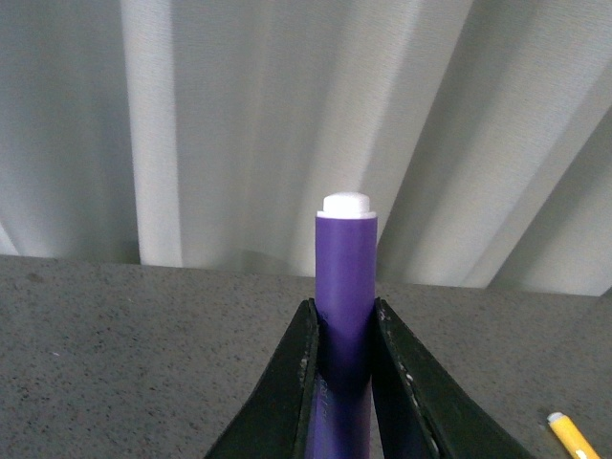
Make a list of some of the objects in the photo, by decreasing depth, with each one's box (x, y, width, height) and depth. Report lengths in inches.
- yellow marker: [548, 412, 53, 47], 12.2 in
- white curtain: [0, 0, 612, 295], 11.8 in

